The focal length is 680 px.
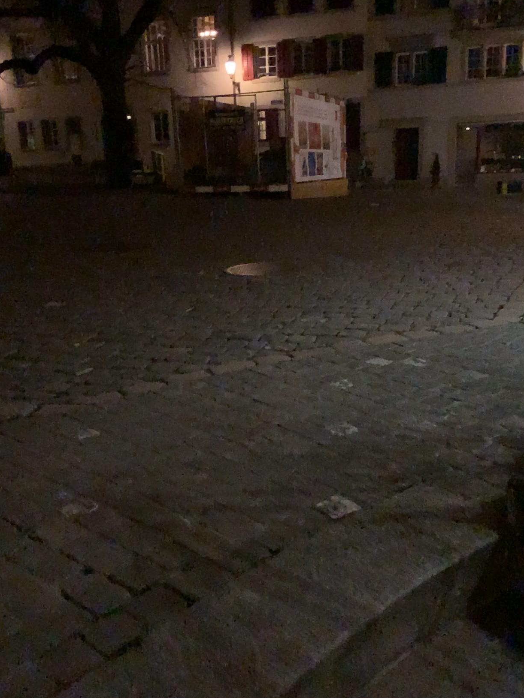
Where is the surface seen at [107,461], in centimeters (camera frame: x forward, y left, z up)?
(217, 49, -36)

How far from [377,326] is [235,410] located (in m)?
1.37

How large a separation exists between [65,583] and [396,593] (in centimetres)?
73

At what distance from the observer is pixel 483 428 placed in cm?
222

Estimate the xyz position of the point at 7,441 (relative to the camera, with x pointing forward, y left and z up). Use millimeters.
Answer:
(2406, 890, -326)

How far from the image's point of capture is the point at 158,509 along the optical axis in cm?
183

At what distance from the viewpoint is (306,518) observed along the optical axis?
1755mm

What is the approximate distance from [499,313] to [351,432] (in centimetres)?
181

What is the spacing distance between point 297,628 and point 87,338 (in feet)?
9.01

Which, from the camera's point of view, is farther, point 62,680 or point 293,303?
point 293,303

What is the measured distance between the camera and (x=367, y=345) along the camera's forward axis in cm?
333

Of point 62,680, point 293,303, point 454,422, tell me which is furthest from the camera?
point 293,303

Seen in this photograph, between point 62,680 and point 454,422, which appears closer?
point 62,680

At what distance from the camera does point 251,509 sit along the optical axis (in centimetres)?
181

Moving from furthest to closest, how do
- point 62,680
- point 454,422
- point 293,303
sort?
point 293,303 → point 454,422 → point 62,680

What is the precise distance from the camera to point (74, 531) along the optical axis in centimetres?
174

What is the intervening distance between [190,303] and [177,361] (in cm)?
130

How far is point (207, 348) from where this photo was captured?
3.48 metres

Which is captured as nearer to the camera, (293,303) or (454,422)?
(454,422)

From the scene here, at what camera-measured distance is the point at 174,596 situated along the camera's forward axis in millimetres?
1449

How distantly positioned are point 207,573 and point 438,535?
1.89 feet

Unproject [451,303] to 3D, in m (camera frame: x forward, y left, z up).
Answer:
(4.05, -1.13, 0.27)

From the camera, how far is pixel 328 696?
1314 mm
